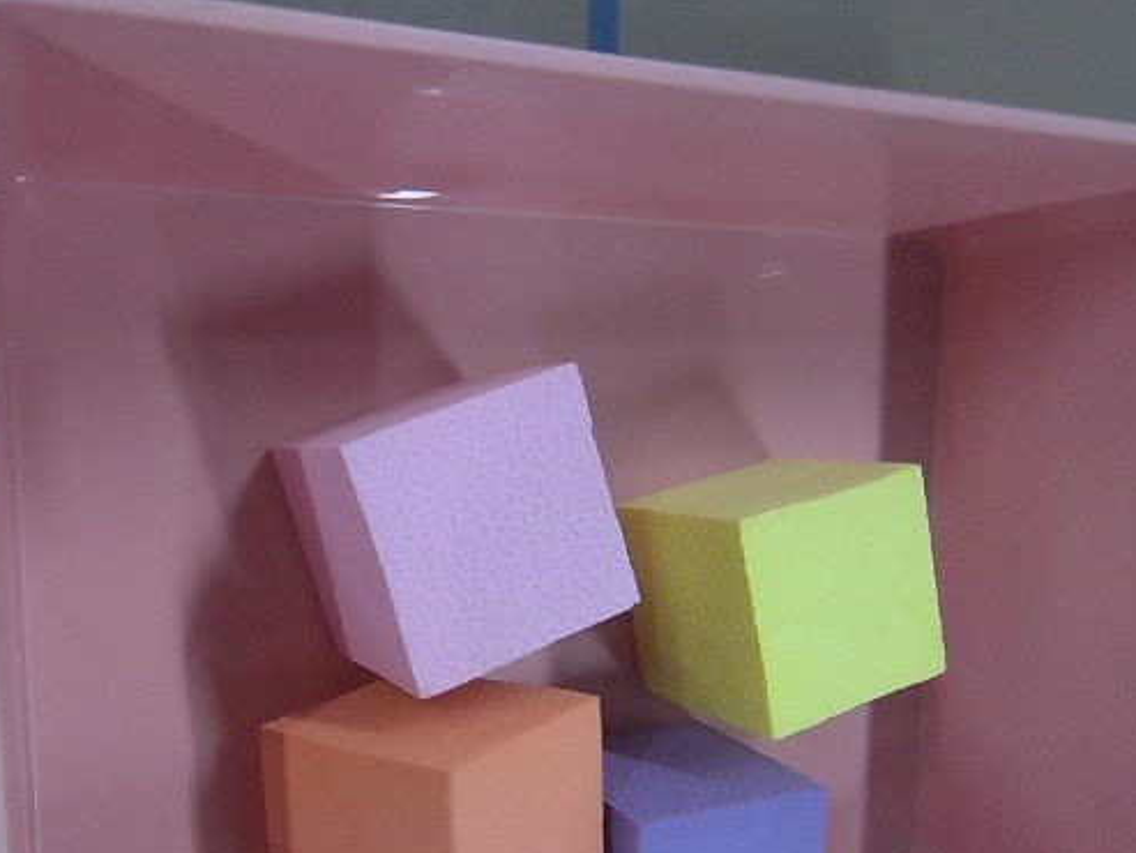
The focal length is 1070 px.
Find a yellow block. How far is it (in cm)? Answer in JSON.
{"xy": [789, 607], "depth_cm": 28.2}
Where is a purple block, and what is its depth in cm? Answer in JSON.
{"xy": [717, 831], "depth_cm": 28.3}
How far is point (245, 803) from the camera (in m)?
0.299
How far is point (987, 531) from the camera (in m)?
0.363
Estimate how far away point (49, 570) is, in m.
0.273
